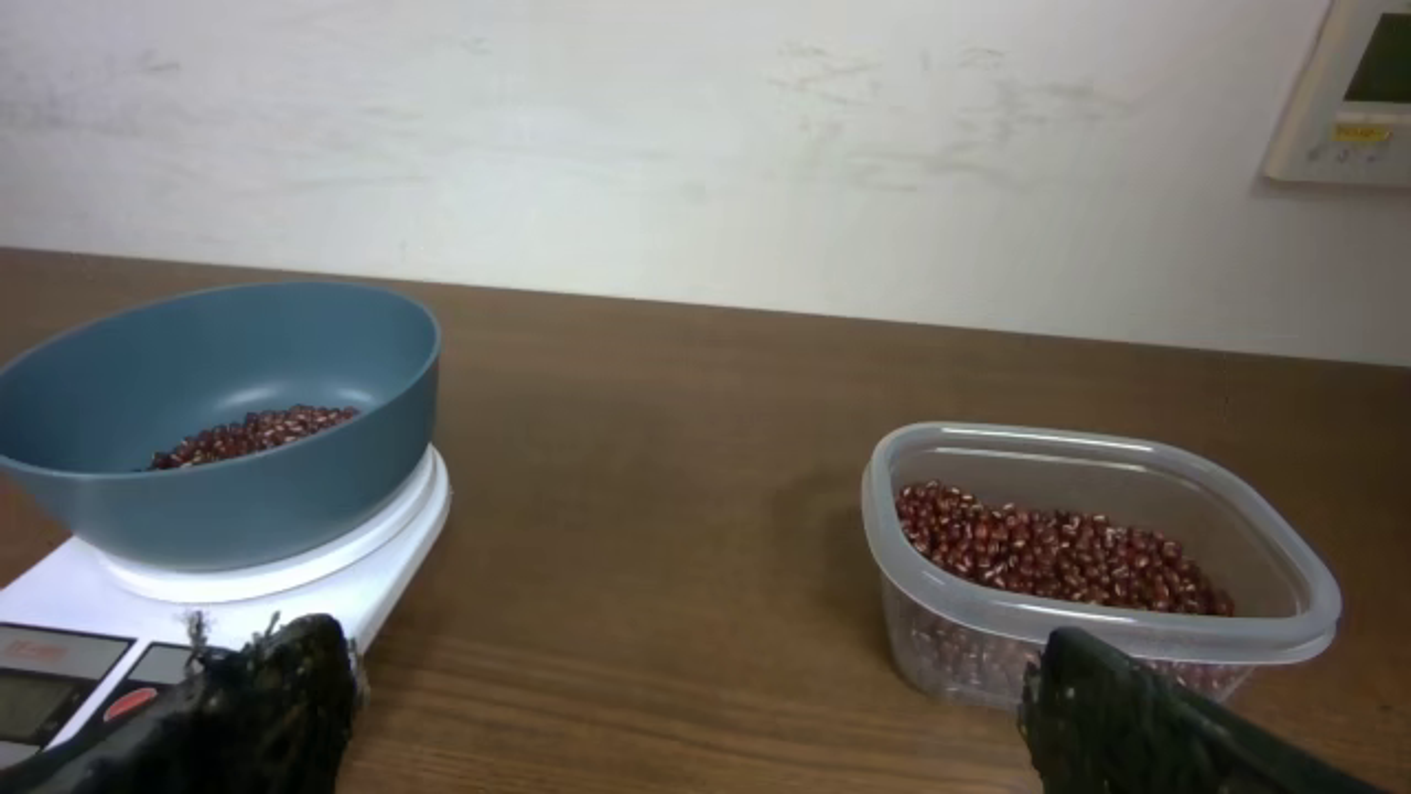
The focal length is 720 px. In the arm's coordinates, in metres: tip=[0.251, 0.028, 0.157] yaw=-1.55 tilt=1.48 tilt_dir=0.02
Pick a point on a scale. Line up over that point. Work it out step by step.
Scale: pixel (95, 647)
Where the gripper would land: below the picture
Gap right in the picture ≈ -0.226 m
Gap up in the picture ≈ 0.120 m
Picture right, in the arm's axes = (cos(yaw), sin(yaw)) = (cos(-1.55), sin(-1.55)) = (0.021, -1.000)
Picture up, in the arm's axes = (-sin(yaw), cos(yaw)) = (1.000, 0.021)
Move = gap right × picture right + gap up × picture up = -0.226 × (0.021, -1.000) + 0.120 × (1.000, 0.021) = (0.115, 0.229) m
Goal = tip + move = (0.251, 0.028) + (0.115, 0.229) = (0.366, 0.257) m
Length of the move = √(0.115² + 0.229²) = 0.256 m
Lined up to begin with (within 0.02 m)? 0.256 ≥ 0.02, so no
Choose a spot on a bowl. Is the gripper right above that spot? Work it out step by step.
Bowl: pixel (159, 373)
Where the gripper would land: below the picture
Gap right in the picture ≈ -0.260 m
Gap up in the picture ≈ 0.236 m
Picture right, in the arm's axes = (cos(yaw), sin(yaw)) = (cos(-1.55), sin(-1.55)) = (0.021, -1.000)
Picture up, in the arm's axes = (-sin(yaw), cos(yaw)) = (1.000, 0.021)
Move = gap right × picture right + gap up × picture up = -0.260 × (0.021, -1.000) + 0.236 × (1.000, 0.021) = (0.231, 0.265) m
Goal = tip + move = (0.251, 0.028) + (0.231, 0.265) = (0.482, 0.293) m
Length of the move = √(0.231² + 0.265²) = 0.352 m
Lined up (within 0.02 m)? 0.352 ≥ 0.02, so no
